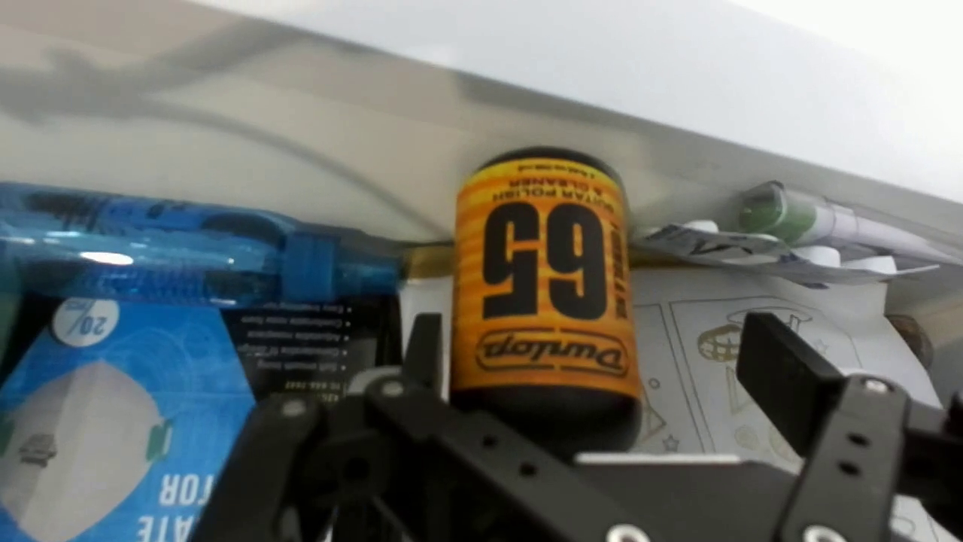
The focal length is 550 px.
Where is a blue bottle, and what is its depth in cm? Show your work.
Position in the image: (98, 245)
Opposite edges: (191, 303), (202, 205)
Size in the image = √((202 - 191)² + (303 - 205)²) = 99 px
Physical size ≈ 3.1 cm
Depth = focal length · physical size / size in the image = 550 · 3.1 / 99 = 17.2 cm
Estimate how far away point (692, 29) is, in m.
0.16
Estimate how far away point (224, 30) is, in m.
0.11
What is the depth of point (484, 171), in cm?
14.6
